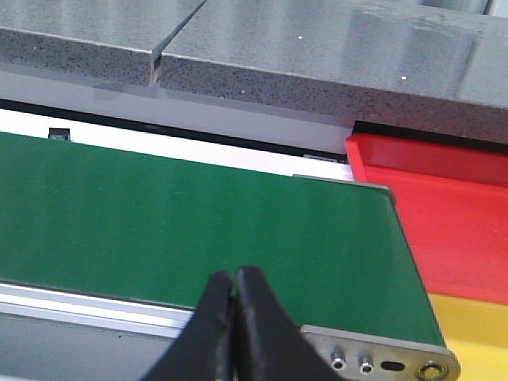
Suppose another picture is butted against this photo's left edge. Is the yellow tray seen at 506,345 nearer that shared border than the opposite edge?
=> no
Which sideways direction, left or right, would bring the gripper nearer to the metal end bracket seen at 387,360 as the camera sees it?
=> right
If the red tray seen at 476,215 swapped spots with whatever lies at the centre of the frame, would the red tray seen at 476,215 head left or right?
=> left
